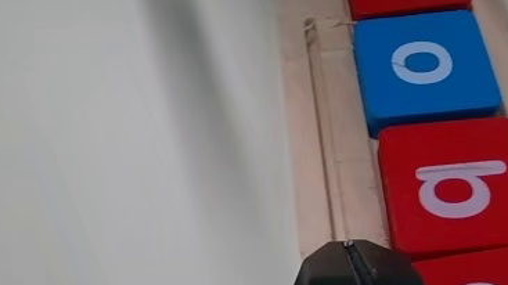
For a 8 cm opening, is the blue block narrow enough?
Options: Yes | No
Yes
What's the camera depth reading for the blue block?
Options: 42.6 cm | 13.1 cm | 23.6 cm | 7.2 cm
13.1 cm
